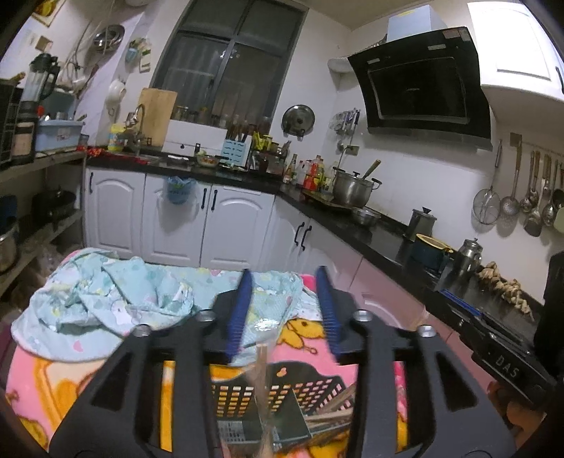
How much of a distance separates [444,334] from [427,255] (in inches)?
10.91

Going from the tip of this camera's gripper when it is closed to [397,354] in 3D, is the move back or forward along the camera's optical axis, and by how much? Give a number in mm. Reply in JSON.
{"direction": "back", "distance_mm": 71}

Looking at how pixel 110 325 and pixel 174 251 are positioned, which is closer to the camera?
pixel 110 325

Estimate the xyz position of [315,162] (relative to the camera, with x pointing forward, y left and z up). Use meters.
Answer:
(1.589, -0.255, 0.469)

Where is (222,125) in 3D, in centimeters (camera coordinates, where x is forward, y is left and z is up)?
(165.8, 50.3, 83.4)

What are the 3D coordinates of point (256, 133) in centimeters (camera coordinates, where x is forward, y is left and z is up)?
(168.7, 20.7, 75.4)

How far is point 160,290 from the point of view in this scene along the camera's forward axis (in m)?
0.368

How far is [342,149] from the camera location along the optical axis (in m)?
1.697

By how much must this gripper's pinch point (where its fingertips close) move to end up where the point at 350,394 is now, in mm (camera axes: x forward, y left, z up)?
(62, -84, -172)

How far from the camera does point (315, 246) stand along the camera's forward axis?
0.952m

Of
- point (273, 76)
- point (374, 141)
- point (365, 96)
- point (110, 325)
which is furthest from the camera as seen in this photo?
point (273, 76)

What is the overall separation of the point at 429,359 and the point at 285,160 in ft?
6.224

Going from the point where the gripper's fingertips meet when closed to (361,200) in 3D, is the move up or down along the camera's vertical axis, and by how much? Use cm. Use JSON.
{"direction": "up", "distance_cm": 16.4}

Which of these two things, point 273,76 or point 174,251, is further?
point 273,76

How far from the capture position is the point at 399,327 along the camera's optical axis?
19.52 inches

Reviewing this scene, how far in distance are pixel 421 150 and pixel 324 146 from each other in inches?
40.55

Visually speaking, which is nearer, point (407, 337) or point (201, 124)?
point (407, 337)

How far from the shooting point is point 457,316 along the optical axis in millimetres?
336

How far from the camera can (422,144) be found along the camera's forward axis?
1.022 meters

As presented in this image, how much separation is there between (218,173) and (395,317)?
4.036ft

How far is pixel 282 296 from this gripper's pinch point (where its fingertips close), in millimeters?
417

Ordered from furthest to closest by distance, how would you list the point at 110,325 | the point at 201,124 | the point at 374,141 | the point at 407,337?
1. the point at 201,124
2. the point at 374,141
3. the point at 110,325
4. the point at 407,337

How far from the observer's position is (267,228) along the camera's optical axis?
1448mm

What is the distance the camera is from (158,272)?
410 mm

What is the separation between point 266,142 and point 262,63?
0.824 metres

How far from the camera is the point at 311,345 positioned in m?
0.419

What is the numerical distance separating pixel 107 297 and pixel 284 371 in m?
0.360
